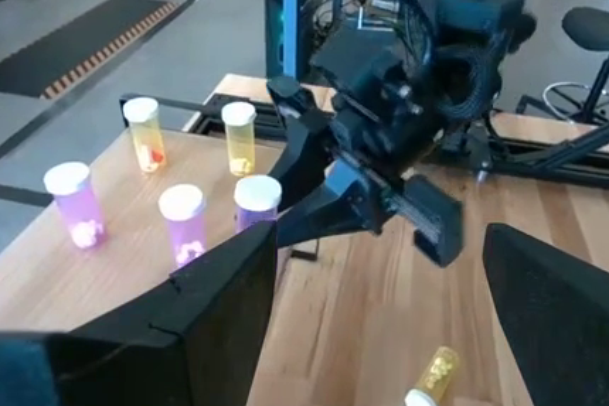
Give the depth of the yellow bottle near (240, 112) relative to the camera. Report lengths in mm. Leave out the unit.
377
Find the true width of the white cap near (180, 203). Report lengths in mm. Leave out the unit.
27
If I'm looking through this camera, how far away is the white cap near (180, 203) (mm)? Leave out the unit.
289
